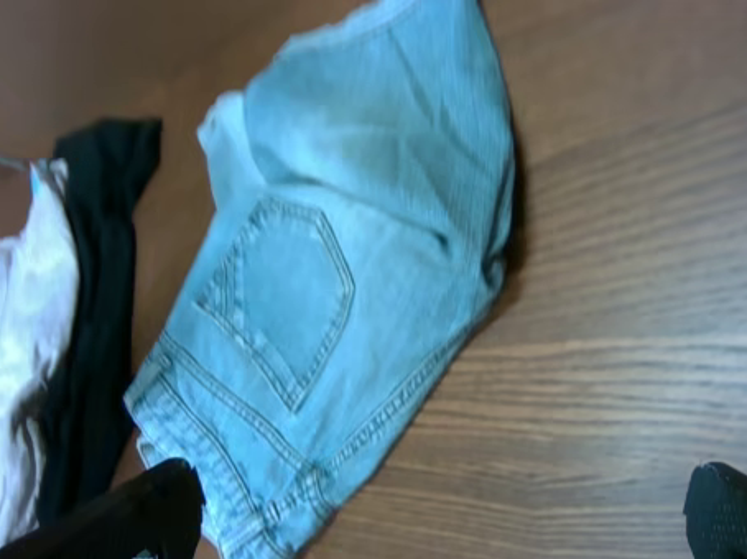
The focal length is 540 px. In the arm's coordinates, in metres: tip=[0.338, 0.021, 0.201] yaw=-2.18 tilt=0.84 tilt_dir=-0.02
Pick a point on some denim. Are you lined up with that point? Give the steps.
Denim: pixel (343, 285)
Where the gripper would land, going straight down: (663, 446)
Gap right in the picture ≈ -0.189 m
Gap up in the picture ≈ 0.103 m
Picture right, in the arm's axes = (cos(yaw), sin(yaw)) = (cos(-2.18), sin(-2.18)) = (-0.572, -0.820)
Picture up, in the arm's axes = (-sin(yaw), cos(yaw)) = (0.820, -0.572)
Move = gap right · picture right + gap up · picture up = -0.189 · (-0.572, -0.820) + 0.103 · (0.820, -0.572) = (0.193, 0.096) m
New position = tip + move = (0.338, 0.021) + (0.193, 0.096) = (0.531, 0.117) m
Length of the move = √(0.193² + 0.096²) = 0.216 m
Lined up (within 0.02 m)? 0.216 ≥ 0.02, so no
